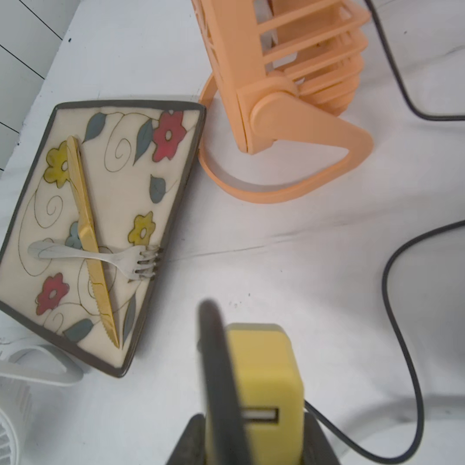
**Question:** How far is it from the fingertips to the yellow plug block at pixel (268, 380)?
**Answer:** approximately 3.4 cm

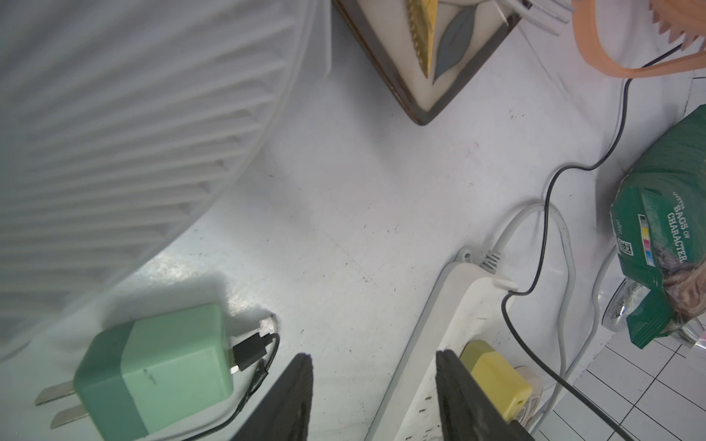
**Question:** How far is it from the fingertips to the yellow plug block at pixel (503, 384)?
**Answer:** approximately 15.6 cm

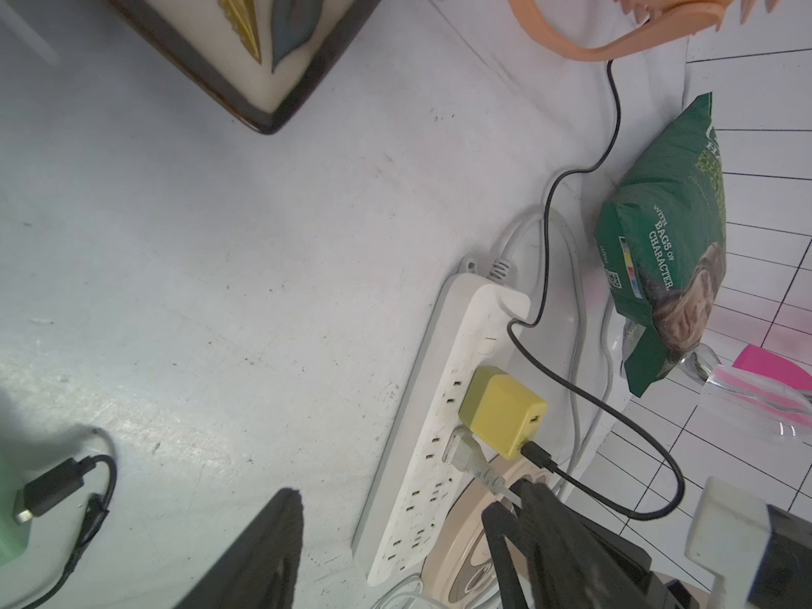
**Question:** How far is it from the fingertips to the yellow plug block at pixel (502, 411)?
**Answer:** approximately 15.6 cm

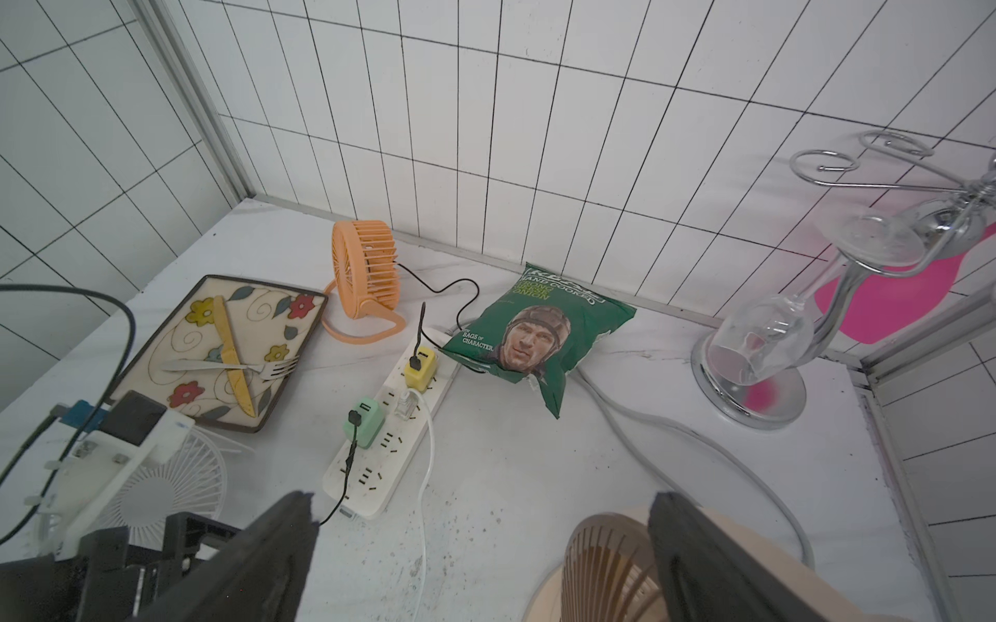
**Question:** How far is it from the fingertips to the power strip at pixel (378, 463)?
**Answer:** approximately 35.5 cm

